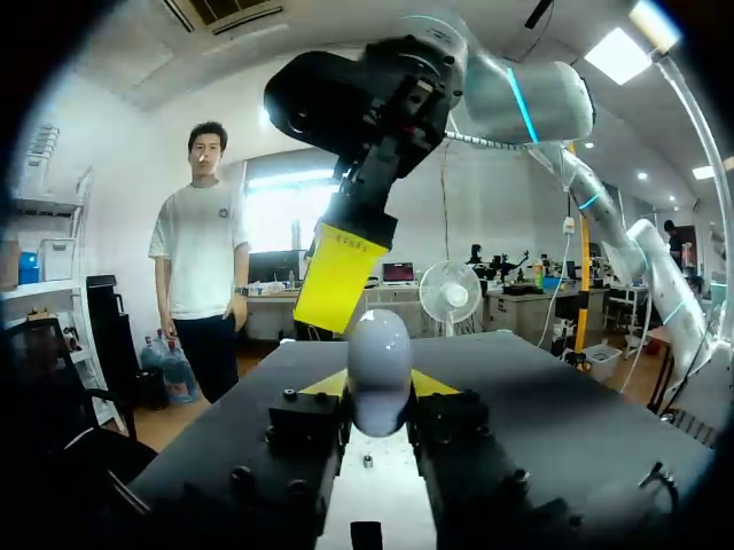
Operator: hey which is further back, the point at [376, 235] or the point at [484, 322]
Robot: the point at [484, 322]
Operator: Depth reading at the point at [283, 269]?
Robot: 241 centimeters
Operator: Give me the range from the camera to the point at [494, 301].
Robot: 165 centimeters
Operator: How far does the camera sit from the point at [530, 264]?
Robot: 265 centimeters
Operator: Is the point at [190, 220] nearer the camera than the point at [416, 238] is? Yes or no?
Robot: yes
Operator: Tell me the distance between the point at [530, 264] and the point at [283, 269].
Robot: 296 centimeters
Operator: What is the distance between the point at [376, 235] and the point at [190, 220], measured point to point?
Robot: 98 centimeters
